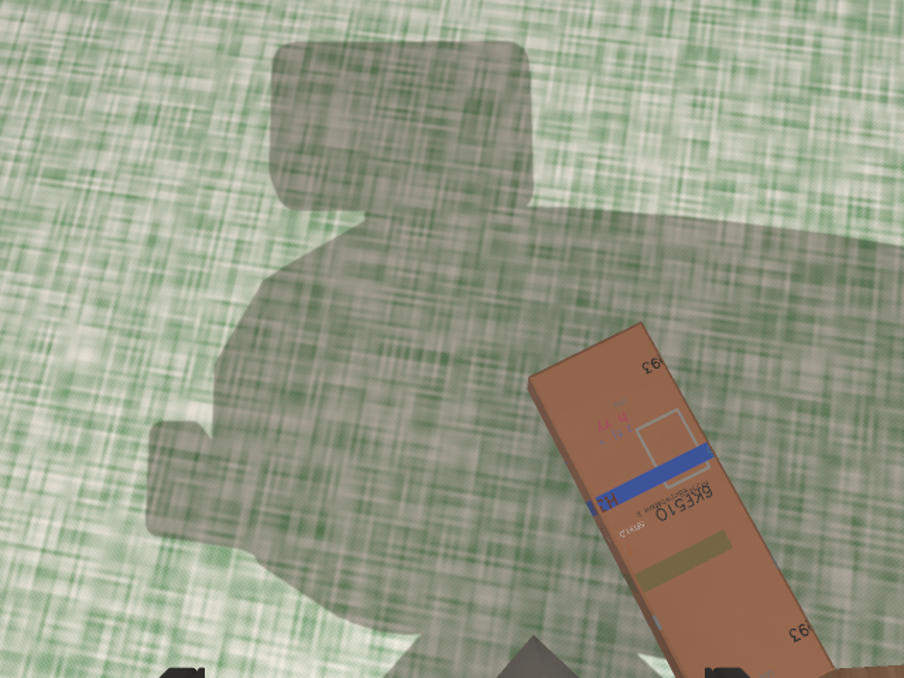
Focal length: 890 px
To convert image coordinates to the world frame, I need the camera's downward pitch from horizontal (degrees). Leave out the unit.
77

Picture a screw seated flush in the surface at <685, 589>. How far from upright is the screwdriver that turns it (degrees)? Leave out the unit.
0

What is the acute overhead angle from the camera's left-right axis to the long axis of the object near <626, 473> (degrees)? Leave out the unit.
64

